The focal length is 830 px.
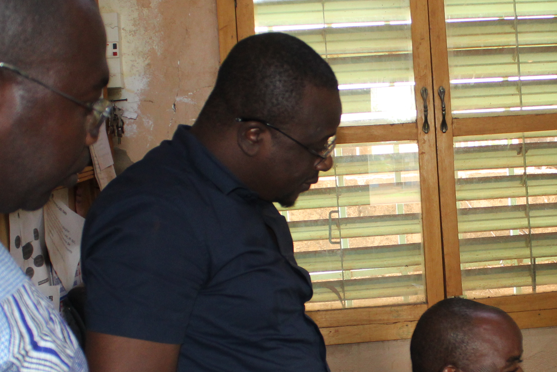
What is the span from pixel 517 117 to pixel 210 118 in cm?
180

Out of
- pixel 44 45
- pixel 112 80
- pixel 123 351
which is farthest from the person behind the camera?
pixel 112 80

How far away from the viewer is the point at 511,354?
5.55 ft

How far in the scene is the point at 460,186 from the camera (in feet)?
10.1

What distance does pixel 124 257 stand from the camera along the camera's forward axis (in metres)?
1.31

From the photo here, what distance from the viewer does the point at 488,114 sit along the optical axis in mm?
3064

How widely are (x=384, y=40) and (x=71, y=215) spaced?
1326 mm

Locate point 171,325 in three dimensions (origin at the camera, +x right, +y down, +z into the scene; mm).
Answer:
(-159, 213, 1284)

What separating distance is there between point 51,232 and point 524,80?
5.87ft

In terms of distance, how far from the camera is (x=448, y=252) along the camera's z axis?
9.95ft

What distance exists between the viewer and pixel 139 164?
150 centimetres

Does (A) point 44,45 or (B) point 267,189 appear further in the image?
(B) point 267,189

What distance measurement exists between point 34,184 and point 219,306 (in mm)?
575

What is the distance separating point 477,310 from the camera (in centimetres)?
178

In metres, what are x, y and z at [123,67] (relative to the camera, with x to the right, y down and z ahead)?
(-0.54, -0.41, 3.16)

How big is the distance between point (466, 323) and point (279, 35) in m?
0.72

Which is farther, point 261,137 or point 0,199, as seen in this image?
point 261,137

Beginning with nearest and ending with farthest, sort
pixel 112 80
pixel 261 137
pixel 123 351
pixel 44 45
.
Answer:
pixel 44 45
pixel 123 351
pixel 261 137
pixel 112 80

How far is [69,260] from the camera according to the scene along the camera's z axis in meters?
2.35

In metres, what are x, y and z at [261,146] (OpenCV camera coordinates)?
(-0.03, -0.07, 1.51)

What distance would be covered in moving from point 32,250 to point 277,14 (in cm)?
140

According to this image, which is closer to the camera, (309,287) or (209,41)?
(309,287)

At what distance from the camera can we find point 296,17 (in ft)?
10.2
